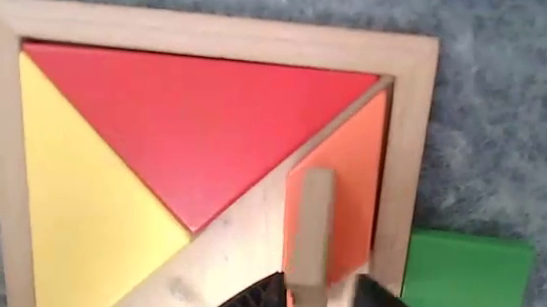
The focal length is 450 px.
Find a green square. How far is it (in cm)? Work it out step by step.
Location: (468, 290)
Edges: (405, 281), (522, 301)
Span in the image = sqrt((522 - 405)^2 + (301 - 281)^2) = 119 px
Physical span ≈ 3.3 cm
Distance from the camera = focal length * physical span / span in the image = 450 * 3.3 / 119 = 12.5 cm
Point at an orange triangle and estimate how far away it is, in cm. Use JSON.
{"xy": [355, 170], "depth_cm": 12.3}
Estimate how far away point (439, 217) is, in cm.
13.3
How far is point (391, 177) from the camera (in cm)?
12.3
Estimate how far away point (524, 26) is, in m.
0.119
